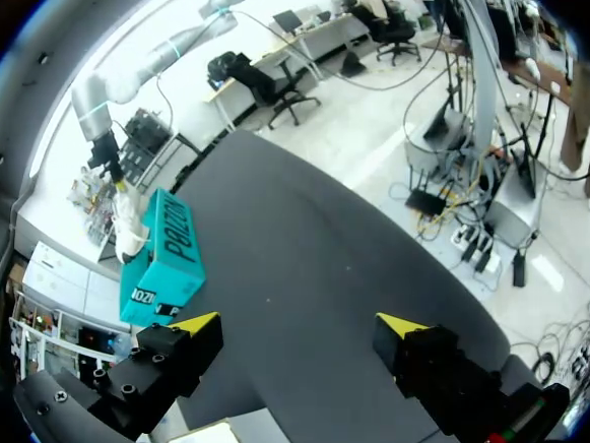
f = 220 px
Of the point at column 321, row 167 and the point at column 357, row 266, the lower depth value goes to the point at column 357, row 266.
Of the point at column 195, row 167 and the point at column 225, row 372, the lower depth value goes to the point at column 225, row 372.
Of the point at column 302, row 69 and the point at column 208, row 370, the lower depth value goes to the point at column 208, row 370.
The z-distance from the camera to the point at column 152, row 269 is 40.8 cm.
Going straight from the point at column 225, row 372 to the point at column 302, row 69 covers 381.3 cm.
